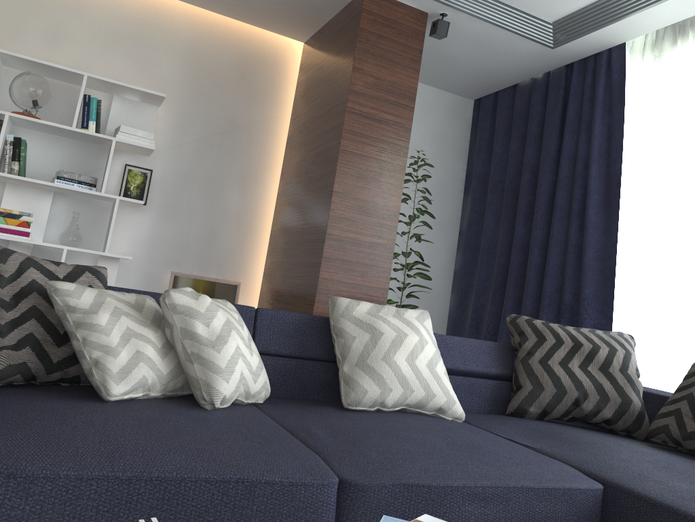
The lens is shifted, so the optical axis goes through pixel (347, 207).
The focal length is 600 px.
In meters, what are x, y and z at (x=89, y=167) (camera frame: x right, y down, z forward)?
(-1.72, -0.26, 3.98)

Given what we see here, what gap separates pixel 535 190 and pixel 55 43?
3.45 meters

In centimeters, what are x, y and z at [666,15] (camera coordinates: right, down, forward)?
(182, -109, 342)

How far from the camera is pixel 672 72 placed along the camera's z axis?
3.61 metres

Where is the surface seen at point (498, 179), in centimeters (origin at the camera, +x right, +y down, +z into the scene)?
(119, -22, 472)

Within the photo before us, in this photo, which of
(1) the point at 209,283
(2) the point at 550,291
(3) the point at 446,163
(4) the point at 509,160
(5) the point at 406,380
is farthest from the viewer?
(3) the point at 446,163

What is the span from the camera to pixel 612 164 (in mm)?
3744

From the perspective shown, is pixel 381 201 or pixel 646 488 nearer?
pixel 646 488

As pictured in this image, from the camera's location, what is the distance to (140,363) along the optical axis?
167 centimetres

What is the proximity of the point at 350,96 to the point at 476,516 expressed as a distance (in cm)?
253

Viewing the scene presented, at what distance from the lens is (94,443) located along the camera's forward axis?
4.05 feet

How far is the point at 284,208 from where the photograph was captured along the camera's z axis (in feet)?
13.7

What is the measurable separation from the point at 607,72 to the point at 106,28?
338cm

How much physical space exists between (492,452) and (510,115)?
3.46 metres

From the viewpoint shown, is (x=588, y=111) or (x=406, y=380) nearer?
(x=406, y=380)

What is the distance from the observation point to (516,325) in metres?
2.75

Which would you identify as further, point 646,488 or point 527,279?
point 527,279

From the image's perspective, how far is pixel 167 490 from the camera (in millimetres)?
1172

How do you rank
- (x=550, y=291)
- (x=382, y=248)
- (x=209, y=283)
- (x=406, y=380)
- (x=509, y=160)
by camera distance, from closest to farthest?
(x=406, y=380) → (x=382, y=248) → (x=550, y=291) → (x=209, y=283) → (x=509, y=160)

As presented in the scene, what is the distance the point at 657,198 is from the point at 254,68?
2.89m

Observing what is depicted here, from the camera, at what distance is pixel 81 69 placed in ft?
13.1

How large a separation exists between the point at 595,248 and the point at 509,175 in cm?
102

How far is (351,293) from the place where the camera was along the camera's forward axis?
3.45 m
